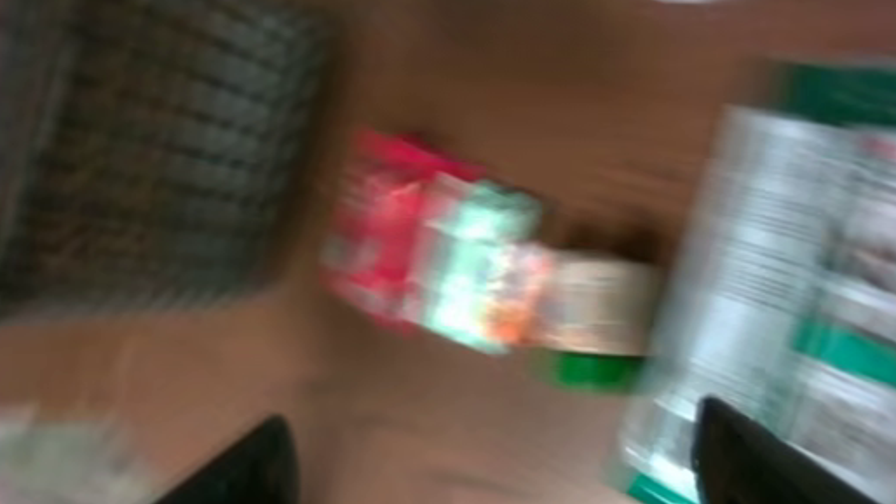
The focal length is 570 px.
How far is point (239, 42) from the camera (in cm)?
54.0
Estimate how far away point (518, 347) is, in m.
0.454
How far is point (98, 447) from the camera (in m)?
0.918
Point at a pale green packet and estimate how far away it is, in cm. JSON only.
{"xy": [492, 222], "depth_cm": 45.7}
